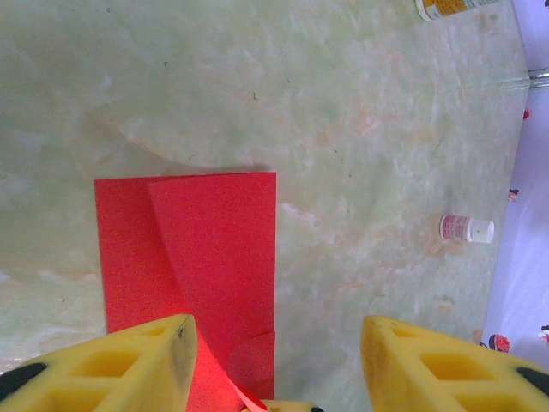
camera to pixel [383, 60] distance pls
Give it in cm. Round it.
28 centimeters
I'd like the distance from the camera to pixel [537, 215]. Give it in cm. Round it.
65 centimeters
Pixel [232, 359] and pixel [141, 298]: which of them is farther from the lens?
Pixel [232, 359]
Which would the camera see as farther away: pixel [347, 233] or pixel [187, 105]?
Pixel [347, 233]
How far back from the lens is pixel [429, 324] in cm? Round it.
41 centimeters
Judging from the image, how far is pixel [187, 105] from pixel [383, 60] in cm? Round it.
19 centimeters
Between pixel [141, 298] and pixel [429, 324], how far is it in cm? Round it.
38 centimeters
